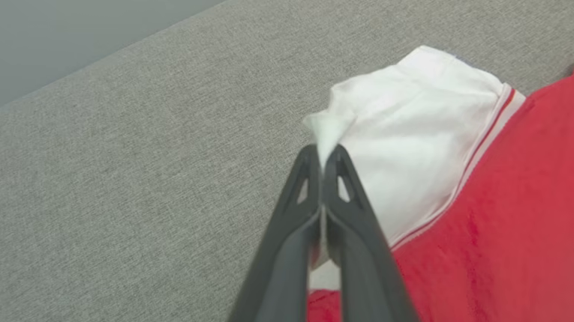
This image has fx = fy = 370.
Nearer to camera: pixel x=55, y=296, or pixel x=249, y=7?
The closer one is pixel x=55, y=296.
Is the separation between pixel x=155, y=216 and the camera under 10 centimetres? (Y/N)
N
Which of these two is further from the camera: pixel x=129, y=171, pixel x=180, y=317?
Looks like pixel x=129, y=171.
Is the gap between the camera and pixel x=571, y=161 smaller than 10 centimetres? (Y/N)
N
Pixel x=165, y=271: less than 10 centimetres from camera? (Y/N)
N
